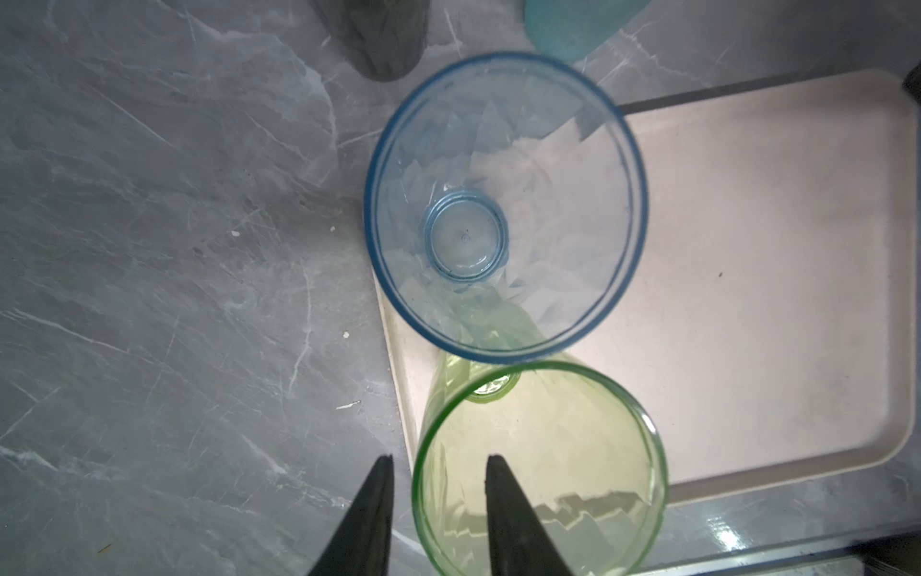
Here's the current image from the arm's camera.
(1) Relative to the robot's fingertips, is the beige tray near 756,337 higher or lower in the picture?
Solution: Higher
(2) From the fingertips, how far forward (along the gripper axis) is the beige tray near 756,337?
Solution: About 140 millimeters
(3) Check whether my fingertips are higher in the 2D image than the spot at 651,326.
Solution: No
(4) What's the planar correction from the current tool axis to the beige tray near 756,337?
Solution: Right by 242 millimeters / down by 51 millimeters
